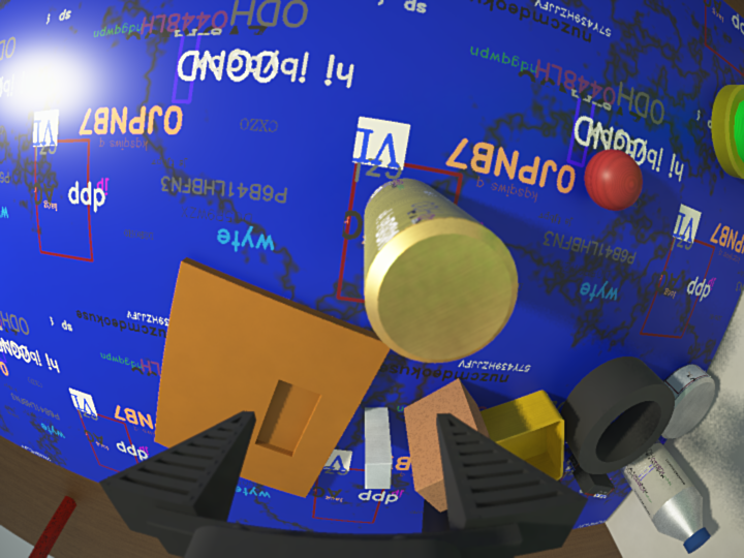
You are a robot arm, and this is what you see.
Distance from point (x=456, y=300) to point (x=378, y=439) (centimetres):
18.6 centimetres
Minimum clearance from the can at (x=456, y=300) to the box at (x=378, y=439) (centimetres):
13.1 centimetres
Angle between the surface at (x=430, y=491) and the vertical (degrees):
89 degrees
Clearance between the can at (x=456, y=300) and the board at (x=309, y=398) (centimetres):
6.0 centimetres
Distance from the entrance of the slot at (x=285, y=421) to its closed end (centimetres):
0.6 centimetres
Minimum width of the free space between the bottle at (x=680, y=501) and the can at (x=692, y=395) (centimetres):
2.1 centimetres
